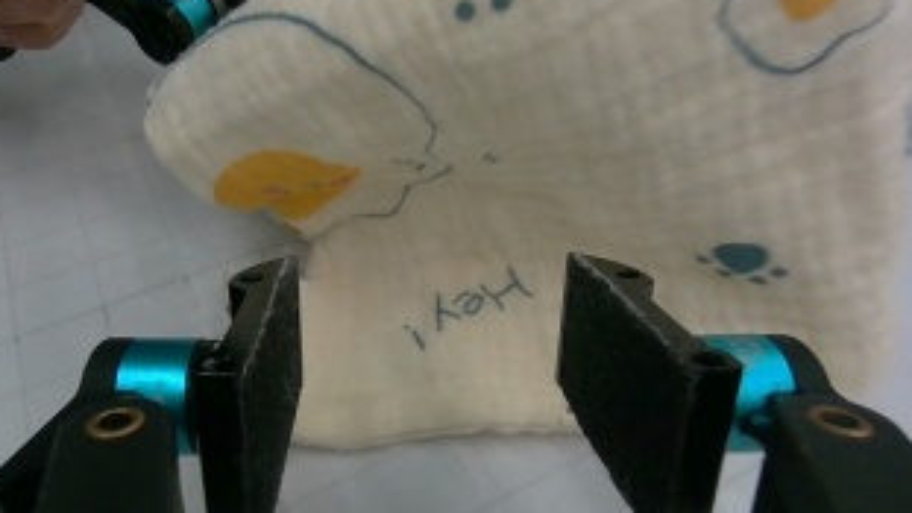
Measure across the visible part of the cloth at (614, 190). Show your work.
Real size ≈ 14.2 cm
Opposite edges: (195, 190), (904, 190)
Size in the image = 904 - 195 = 709 px
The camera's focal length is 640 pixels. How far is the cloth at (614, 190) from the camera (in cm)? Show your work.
Depth = focal length * real size / size in the image = 640 * 14.2 / 709 = 12.8 cm
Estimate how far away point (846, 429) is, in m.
0.067
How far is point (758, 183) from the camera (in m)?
0.119
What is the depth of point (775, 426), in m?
0.069
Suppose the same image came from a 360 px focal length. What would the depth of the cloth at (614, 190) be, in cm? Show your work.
Depth = focal length * real size / size in the image = 360 * 14.2 / 709 = 7.2 cm
